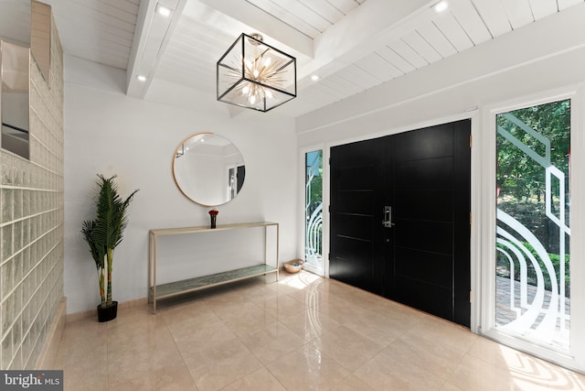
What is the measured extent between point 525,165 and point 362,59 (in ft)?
5.90

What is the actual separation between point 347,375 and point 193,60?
3.14 metres

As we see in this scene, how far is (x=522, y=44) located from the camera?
2092 millimetres

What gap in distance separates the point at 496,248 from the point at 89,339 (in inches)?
151

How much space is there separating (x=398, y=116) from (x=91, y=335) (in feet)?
12.9

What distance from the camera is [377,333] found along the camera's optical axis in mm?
2367

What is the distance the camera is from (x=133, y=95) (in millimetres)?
2893

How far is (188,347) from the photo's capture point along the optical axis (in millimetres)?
2141

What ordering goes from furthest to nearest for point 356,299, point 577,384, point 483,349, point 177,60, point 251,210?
point 251,210, point 356,299, point 177,60, point 483,349, point 577,384

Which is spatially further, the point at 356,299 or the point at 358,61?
the point at 356,299

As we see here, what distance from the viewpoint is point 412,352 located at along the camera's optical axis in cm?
209

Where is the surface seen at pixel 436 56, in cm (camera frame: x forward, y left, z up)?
(251, -146, 141)

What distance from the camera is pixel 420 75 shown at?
275cm

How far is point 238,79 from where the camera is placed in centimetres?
167

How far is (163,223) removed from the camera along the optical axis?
3107 millimetres

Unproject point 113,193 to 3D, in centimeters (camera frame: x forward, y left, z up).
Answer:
(255, 184, 2)

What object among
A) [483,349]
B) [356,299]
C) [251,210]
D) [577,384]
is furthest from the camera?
[251,210]

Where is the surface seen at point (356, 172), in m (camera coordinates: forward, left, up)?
(3.53, -0.90, 0.33)

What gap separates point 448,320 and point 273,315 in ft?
6.03

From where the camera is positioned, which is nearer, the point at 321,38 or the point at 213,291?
the point at 321,38

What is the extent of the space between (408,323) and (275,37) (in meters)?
2.95

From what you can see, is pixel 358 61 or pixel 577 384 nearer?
pixel 577 384

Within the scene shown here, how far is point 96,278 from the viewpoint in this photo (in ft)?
8.82
